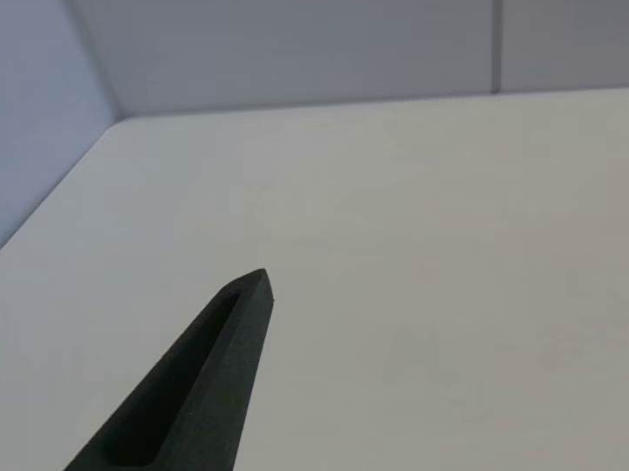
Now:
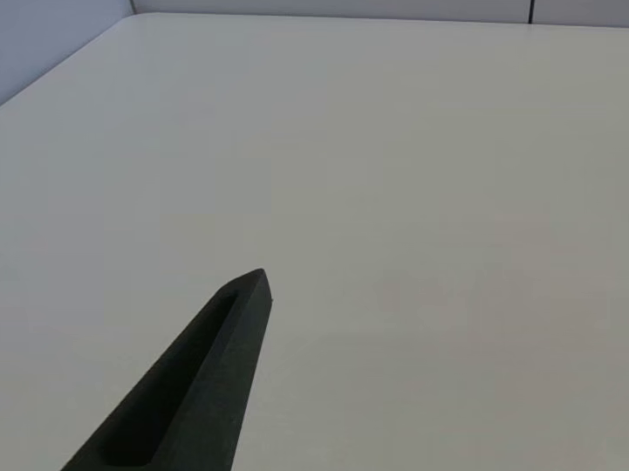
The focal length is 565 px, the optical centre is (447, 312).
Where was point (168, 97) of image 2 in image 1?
[161, 212]
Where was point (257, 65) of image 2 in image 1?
[241, 167]
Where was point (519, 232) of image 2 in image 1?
[491, 342]
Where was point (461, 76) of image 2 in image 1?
[432, 162]
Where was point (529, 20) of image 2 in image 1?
[496, 89]
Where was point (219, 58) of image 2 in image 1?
[205, 161]
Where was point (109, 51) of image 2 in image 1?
[102, 162]
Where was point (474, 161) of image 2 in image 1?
[447, 264]
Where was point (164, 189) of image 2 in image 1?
[166, 321]
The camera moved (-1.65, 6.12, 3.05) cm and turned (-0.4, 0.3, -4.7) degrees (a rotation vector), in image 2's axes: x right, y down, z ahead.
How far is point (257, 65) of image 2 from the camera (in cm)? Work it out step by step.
Match in image 1: (241, 167)
Lens distortion: small
Corrected for the turn = (241, 167) rotated by (0.4, -0.3, 4.7) degrees = (250, 146)
Disparity in y = 146 − 65 = 81 px
Pixels from centre = 146 − 312 = -166 px
Depth = (focal length × move down − pixels from centre × move ahead) ÷ disparity = (565 × 6.12 − (-166) × 3.05) ÷ 81 = (3457.8 − (-506.3)) ÷ 81 = 3964.1 ÷ 81 = 48.9 cm
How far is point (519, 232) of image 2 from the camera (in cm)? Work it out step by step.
Match in image 1: (491, 342)
Lens distortion: small
Corrected for the turn = (491, 342) rotated by (0.4, -0.3, 4.7) degrees = (486, 341)
Disparity in y = 341 − 232 = 109 px
Pixels from centre = 341 − 312 = 29 px
Depth = (focal length × move down − pixels from centre × move ahead) ÷ disparity = (565 × 6.12 − 29 × 3.05) ÷ 109 = (3457.8 − 88.45) ÷ 109 = 3369.35 ÷ 109 = 30.9 cm
